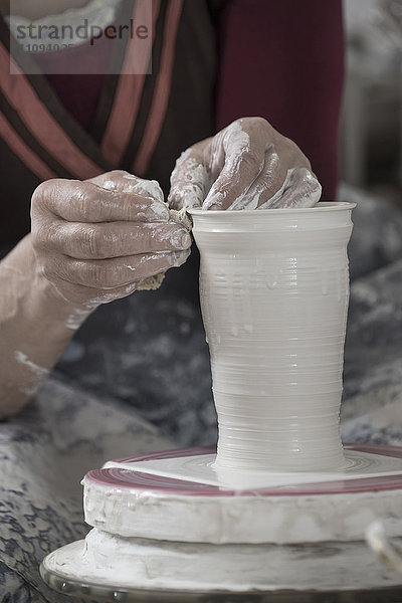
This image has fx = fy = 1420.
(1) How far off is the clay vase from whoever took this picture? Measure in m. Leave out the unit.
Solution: 0.916
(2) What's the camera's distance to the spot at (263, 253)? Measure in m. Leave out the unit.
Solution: 0.911
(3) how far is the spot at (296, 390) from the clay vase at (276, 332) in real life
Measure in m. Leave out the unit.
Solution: 0.041
